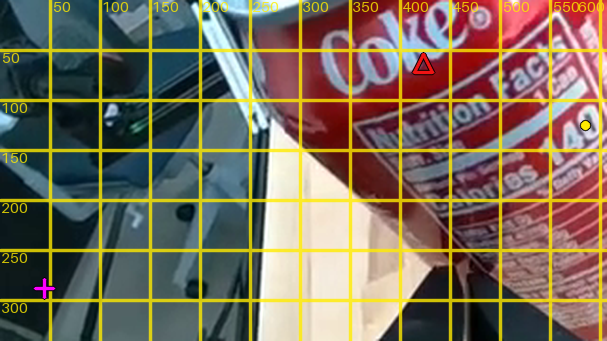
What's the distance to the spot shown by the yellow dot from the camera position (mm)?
79 millimeters
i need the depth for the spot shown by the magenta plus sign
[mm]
2378 millimeters
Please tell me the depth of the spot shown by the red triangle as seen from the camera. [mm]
74 millimeters
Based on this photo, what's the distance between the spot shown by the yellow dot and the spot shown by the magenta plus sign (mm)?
2523 millimeters
